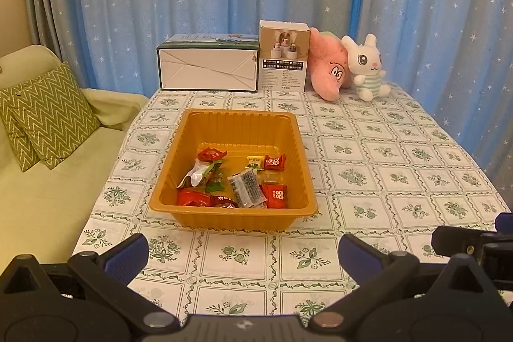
[request] Looking at this photo, what's the depth of the orange plastic tray? Tell me briefly.
[reply] Approximately 0.572 m.
[request] To pick up the orange plastic tray, how wide is it across? Tell me briefly.
[reply] 0.214 m wide.
[request] Which is further off, the small dark red candy located at (274, 192) or the white box located at (192, 61)? Tell me briefly.
[reply] The white box is further away.
[request] How much is the distance from the small dark red candy located at (274, 192) to the pink plush located at (328, 59)? Tell me briefly.
[reply] It's about 0.505 m.
